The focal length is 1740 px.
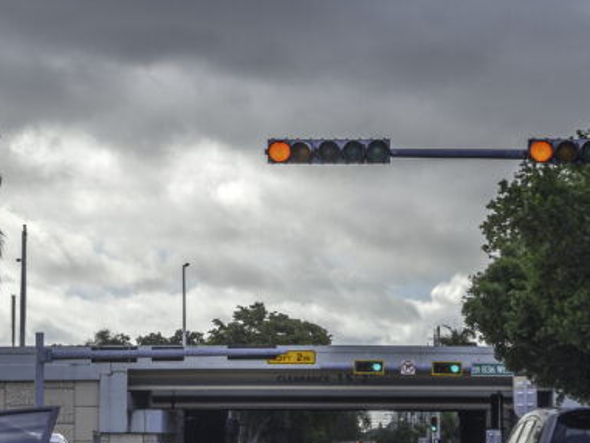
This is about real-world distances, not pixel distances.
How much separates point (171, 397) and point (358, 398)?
336 inches

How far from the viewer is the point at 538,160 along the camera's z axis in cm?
2240

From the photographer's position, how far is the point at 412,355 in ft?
213

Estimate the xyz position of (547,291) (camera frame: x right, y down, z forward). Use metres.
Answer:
(5.34, 1.51, 37.63)

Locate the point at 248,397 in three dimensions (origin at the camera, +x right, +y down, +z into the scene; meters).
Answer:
(-1.95, 7.40, 73.23)

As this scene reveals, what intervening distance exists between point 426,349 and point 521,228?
28.1m

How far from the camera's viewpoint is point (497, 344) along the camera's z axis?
42.9 metres

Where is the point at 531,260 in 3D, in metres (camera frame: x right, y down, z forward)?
(5.02, 0.86, 37.76)

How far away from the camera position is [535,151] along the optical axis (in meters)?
22.2

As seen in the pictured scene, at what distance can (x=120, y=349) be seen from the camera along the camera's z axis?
158 feet

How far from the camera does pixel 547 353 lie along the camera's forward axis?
3965cm

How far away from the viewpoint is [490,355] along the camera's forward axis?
213 feet

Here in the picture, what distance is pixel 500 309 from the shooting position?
4199cm

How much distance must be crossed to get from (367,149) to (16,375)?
43.0m

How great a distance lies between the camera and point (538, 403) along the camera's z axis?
4854 cm
